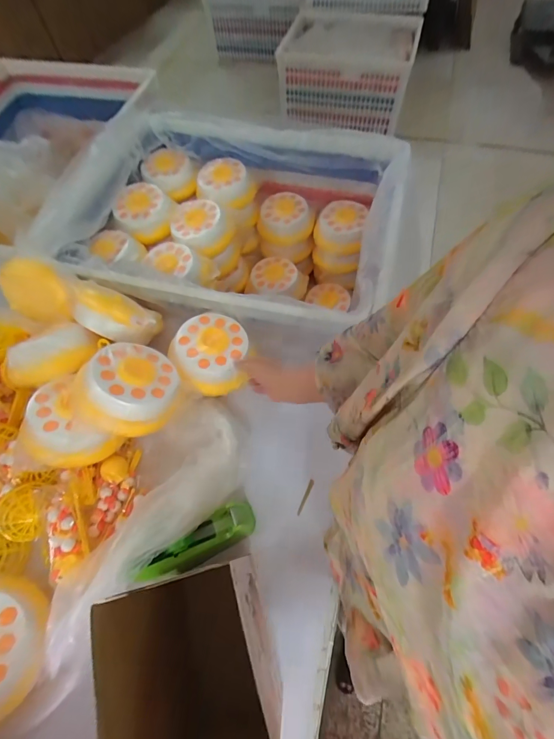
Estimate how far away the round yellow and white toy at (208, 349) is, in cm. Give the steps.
Edges: (208, 311), (208, 396)
Actual size ≈ 17.5 cm
Size in the image = 396 - 311 = 85 px
Focal length ≈ 340 px
Distance = focal length * actual size / size in the image = 340 * 17.5 / 85 = 70.0 cm
